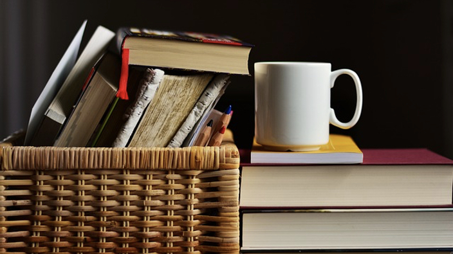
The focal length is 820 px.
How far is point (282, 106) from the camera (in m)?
0.994
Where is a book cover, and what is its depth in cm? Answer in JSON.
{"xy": [180, 51], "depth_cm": 95.8}
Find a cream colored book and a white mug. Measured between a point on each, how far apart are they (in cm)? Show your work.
Cream colored book: pixel (71, 89), depth ≈ 101.2 cm
White mug: pixel (297, 104), depth ≈ 99.4 cm
Gap across the image ≈ 27.8 cm
Depth gap = 101.2 − 99.4 = 1.8 cm
Total distance = √(gap across the image² + depth gap²) = √(27.8² + 1.8²) = 27.9 cm
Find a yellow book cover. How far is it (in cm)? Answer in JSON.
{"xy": [321, 155], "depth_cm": 97.1}
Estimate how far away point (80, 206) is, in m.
0.926
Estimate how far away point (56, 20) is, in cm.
132.6
